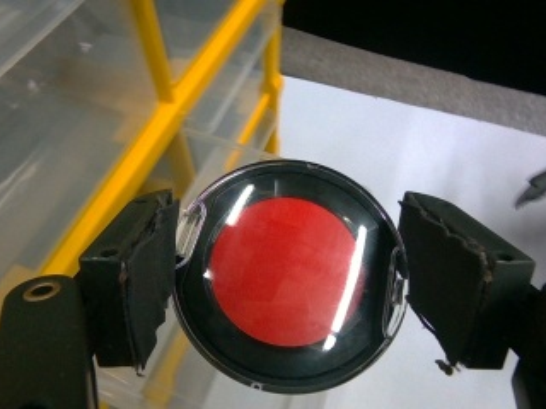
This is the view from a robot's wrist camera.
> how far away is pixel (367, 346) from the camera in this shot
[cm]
7.9 cm
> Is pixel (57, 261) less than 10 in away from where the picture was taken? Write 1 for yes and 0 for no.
1
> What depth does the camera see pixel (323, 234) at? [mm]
85 mm
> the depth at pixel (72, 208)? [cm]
13.1 cm
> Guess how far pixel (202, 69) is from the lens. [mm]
183 mm
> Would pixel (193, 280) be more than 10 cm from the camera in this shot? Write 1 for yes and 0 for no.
0
